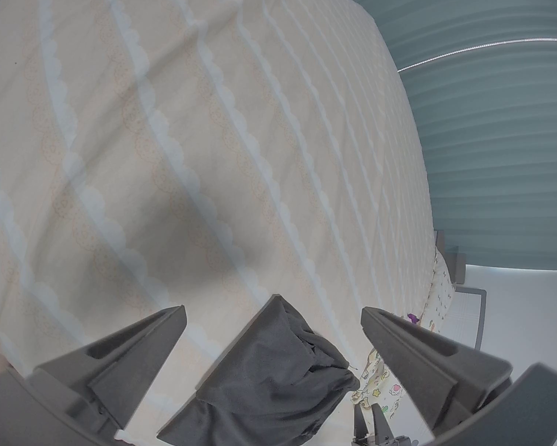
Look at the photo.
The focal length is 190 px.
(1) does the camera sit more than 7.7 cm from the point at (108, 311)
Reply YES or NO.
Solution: YES
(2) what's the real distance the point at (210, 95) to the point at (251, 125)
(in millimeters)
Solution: ~53 mm
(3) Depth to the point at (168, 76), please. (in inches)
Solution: ~5.1 in
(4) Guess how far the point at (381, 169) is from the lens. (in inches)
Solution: ~16.5 in
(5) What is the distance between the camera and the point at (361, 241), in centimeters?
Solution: ~35.1 cm
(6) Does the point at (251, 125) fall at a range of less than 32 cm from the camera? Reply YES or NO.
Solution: YES
